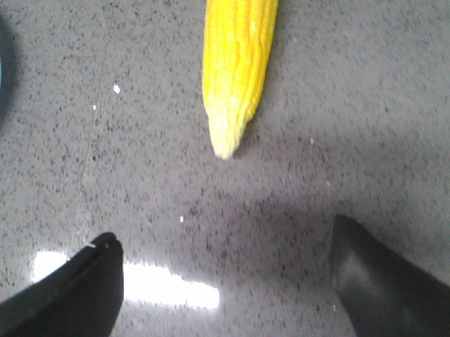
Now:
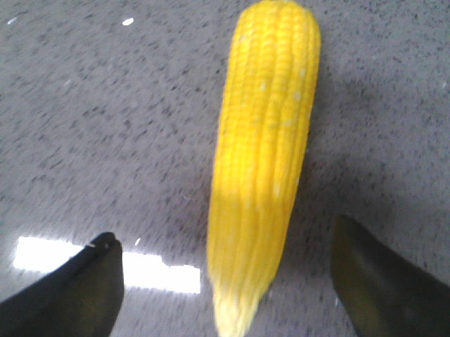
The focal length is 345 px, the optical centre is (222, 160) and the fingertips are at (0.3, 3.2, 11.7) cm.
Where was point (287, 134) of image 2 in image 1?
out of view
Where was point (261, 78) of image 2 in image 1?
out of view
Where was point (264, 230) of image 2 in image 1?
[244, 56]
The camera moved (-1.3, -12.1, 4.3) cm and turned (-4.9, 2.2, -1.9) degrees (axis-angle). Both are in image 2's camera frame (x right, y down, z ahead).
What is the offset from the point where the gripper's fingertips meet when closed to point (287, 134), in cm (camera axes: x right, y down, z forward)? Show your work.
Match in image 1: out of view, so can't triangulate
Depth by eye ≈ 17.9 cm
Right of the camera = (x - centre x) * depth / focal length = (287 - 222) * 17.9 / 345 = 3.4 cm
Down from the camera = (y - centre y) * depth / focal length = (134 - 160) * 17.9 / 345 = -1.3 cm
Offset = (right, down, depth) - fingertips = (3.4, -1.3, 17.9) - (0.3, 3.2, 11.7) = (3.1, -4.5, 6.2) cm
If I closed now, would that point be between the fingertips? no
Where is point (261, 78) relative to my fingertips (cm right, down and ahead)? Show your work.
Match in image 1: out of view, so can't triangulate
Depth by eye ≈ 17.9 cm
Right of the camera = (x - centre x) * depth / focal length = (261 - 222) * 17.9 / 345 = 2.0 cm
Down from the camera = (y - centre y) * depth / focal length = (78 - 160) * 17.9 / 345 = -4.3 cm
Offset = (right, down, depth) - fingertips = (2.0, -4.3, 17.9) - (0.3, 3.2, 11.7) = (1.7, -7.5, 6.2) cm
If I closed now, would that point be between the fingertips? no
